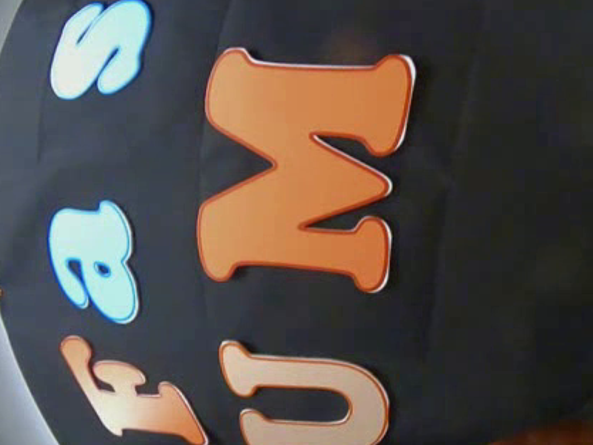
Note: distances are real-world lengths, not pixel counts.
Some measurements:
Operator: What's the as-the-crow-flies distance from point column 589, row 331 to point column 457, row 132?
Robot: Approx. 45.0 centimetres
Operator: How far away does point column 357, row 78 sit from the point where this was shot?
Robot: Approx. 62.3 centimetres
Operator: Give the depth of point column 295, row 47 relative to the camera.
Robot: Approx. 64.1 centimetres
